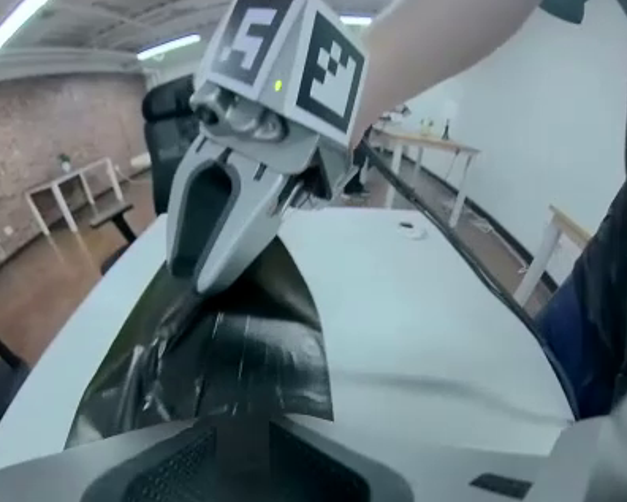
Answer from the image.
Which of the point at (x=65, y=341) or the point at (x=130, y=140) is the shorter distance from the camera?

Between the point at (x=65, y=341) and the point at (x=130, y=140), the one more in the foreground is the point at (x=65, y=341).

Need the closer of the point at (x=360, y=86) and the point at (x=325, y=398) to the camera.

Looking at the point at (x=360, y=86) and the point at (x=325, y=398), the camera sits closer to the point at (x=360, y=86).

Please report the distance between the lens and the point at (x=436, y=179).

The distance from the camera to the point at (x=436, y=179) is 155.5 inches.

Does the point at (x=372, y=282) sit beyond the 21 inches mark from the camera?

No.

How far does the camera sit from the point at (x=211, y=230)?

The point at (x=211, y=230) sits 7.7 inches from the camera.

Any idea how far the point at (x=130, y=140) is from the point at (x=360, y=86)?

A straight line from the point at (x=130, y=140) to the point at (x=360, y=86) would be 238.5 inches long.

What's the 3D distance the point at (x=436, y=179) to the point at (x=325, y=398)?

Measured in 3D, the distance from the point at (x=436, y=179) to the point at (x=325, y=398) is 175.3 inches.

